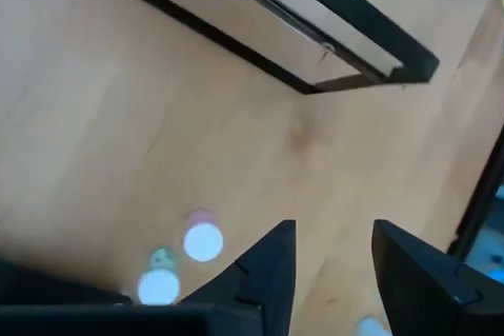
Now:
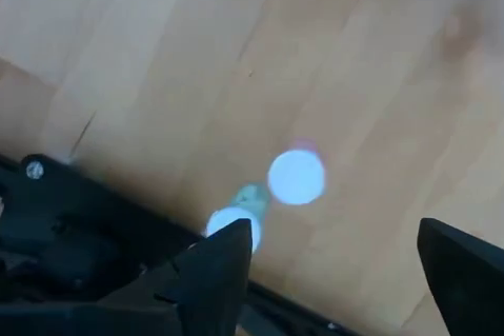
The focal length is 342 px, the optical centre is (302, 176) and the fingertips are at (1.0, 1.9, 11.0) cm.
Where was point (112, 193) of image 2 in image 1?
[32, 272]
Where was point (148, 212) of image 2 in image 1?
[78, 283]
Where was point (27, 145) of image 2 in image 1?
out of view
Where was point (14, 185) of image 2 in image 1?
out of view
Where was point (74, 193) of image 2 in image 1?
out of view
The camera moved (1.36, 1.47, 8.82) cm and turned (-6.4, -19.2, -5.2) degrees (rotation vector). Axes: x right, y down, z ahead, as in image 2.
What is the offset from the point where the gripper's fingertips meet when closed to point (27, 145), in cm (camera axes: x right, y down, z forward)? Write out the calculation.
Same point in image 1: out of view, so can't triangulate
Estimated depth ≈ 22.3 cm
Right of the camera ≈ -18.2 cm
Down from the camera ≈ -2.1 cm
From the fingertips = (right, down, depth) − fingertips = (-18.2, -2.1, 22.3) − (1.0, 1.9, 11.0) = (-19.2, -4.0, 11.3) cm
Between the fingers? no
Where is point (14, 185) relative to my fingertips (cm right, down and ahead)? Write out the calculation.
Same point in image 1: out of view, so can't triangulate
Estimated depth ≈ 20.4 cm
Right of the camera ≈ -17.5 cm
Down from the camera ≈ 0.5 cm
From the fingertips = (right, down, depth) − fingertips = (-17.5, 0.5, 20.4) − (1.0, 1.9, 11.0) = (-18.5, -1.4, 9.4) cm
Between the fingers? no
